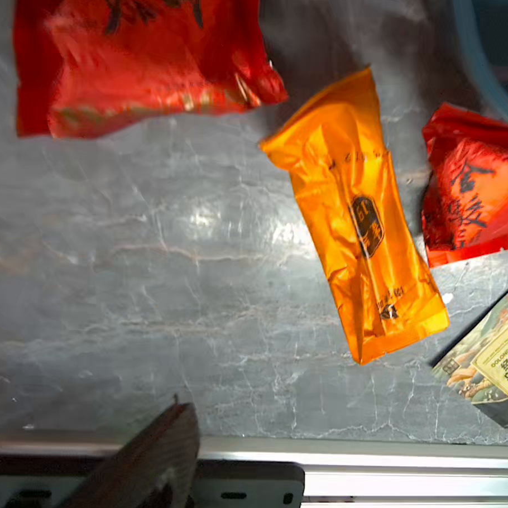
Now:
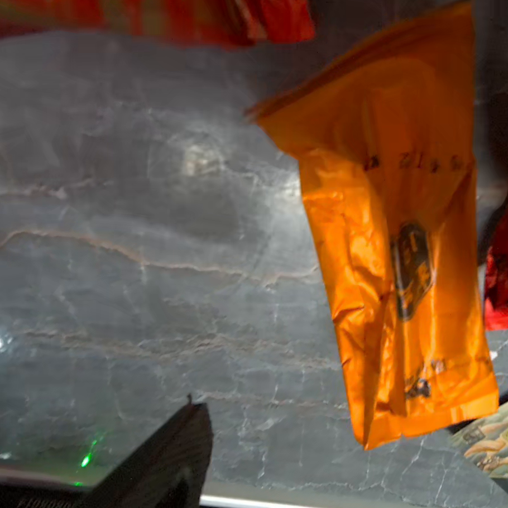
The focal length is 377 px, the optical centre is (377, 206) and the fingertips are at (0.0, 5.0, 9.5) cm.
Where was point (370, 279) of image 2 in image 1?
[347, 245]
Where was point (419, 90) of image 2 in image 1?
[348, 116]
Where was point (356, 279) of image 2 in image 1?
[338, 246]
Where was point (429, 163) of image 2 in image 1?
[362, 156]
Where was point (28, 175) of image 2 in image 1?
[123, 209]
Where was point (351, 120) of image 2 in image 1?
[315, 142]
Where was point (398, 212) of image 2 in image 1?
[351, 190]
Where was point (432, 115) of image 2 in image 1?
[358, 128]
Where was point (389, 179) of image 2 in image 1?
[343, 171]
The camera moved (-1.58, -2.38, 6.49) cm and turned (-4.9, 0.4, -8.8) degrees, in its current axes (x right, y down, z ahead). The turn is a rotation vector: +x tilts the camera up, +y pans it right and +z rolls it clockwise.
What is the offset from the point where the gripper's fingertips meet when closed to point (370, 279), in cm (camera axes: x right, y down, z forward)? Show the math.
Match in image 1: (347, 245)
Lens distortion: small
With the camera's turn undone = (347, 245) rotated by (4.9, -0.4, 8.8) degrees = (341, 208)
Disparity in y = 208 - 279 = -71 px
Pixels from centre = 208 - 206 = 2 px
Depth = (focal length × move down - pixels from centre × move ahead) / disparity = (377 × (-2.38) - 2 × 6.49) / (-71) = (-897.26 - 12.98) / (-71) = -910.24 / (-71) = 12.8 cm
Right of the camera ≈ -0.2 cm
Down from the camera ≈ 2.3 cm
Offset = (right, down, depth) - fingertips = (-0.2, 2.3, 12.8) - (0.0, 5.0, 9.5) = (-0.2, -2.7, 3.3) cm
If I closed now, would that point be between the fingertips? no
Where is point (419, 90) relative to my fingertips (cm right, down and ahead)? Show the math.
Match in image 1: (348, 116)
Lens distortion: small
With the camera's turn undone = (348, 116) rotated by (4.9, -0.4, 8.8) degrees = (362, 77)
Disparity in x = 362 - 419 = -57 px
Pixels from centre = 362 - 377 = -15 px
Depth = (focal length × move right - pixels from centre × move ahead) / disparity = (377 × (-1.58) - (-15) × 6.49) / (-57) = (-595.66 - (-97.35)) / (-57) = -498.31 / (-57) = 8.7 cm
Right of the camera ≈ 1.0 cm
Down from the camera ≈ -2.5 cm
Offset = (right, down, depth) - fingertips = (1.0, -2.5, 8.7) - (0.0, 5.0, 9.5) = (1.0, -7.5, -0.8) cm
If I closed now, would that point be between the fingertips? no
